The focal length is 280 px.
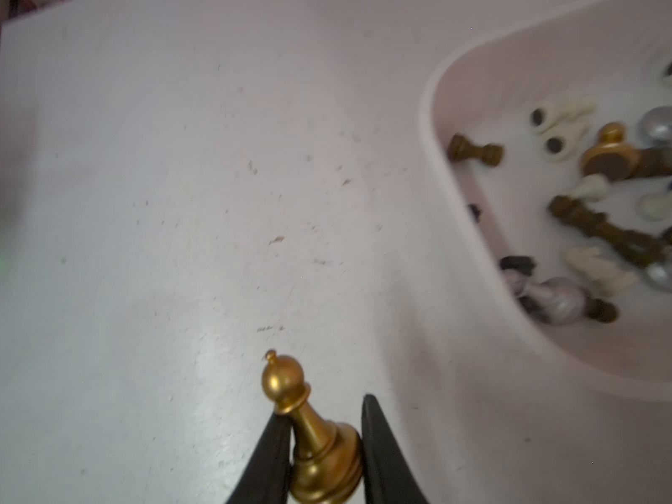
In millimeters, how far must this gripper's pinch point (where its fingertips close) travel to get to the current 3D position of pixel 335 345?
80

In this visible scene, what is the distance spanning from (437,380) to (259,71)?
26.1cm

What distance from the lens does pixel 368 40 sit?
0.24m

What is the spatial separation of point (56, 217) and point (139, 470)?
18.9cm

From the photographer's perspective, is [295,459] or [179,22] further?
[179,22]

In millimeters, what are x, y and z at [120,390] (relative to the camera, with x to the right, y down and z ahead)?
(-139, 83, 177)

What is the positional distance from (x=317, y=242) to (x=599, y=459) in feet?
0.62

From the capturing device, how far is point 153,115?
239 millimetres

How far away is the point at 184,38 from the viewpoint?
0.26m

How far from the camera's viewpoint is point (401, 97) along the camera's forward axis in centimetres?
22.3

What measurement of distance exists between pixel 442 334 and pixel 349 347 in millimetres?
56

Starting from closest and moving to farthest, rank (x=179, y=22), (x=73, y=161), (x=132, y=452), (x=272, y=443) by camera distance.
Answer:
(x=272, y=443), (x=132, y=452), (x=73, y=161), (x=179, y=22)

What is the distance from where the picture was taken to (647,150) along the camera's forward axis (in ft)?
0.58

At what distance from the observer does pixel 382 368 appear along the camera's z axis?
17.0 centimetres

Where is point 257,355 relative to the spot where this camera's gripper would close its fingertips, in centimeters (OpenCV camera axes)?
(-4.7, 1.1, 8.1)

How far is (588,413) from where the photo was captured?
0.514ft

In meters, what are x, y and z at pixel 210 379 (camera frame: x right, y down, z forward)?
(-0.079, 0.075, 0.175)

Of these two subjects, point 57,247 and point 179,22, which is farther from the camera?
point 179,22

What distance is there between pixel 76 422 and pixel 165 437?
0.203 ft

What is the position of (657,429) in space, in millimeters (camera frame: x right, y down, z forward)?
(167, 86, 153)

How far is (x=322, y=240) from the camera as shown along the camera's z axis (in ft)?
0.64

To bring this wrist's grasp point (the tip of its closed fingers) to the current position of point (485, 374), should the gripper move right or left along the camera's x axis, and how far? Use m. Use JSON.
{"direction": "right", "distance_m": 0.088}

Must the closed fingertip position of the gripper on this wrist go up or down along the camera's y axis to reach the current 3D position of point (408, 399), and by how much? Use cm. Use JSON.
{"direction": "down", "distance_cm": 2.9}

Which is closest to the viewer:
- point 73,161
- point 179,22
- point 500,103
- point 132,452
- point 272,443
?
point 272,443

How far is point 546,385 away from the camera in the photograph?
0.530 ft

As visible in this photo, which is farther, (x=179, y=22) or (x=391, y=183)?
(x=179, y=22)

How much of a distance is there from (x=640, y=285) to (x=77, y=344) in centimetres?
35.8
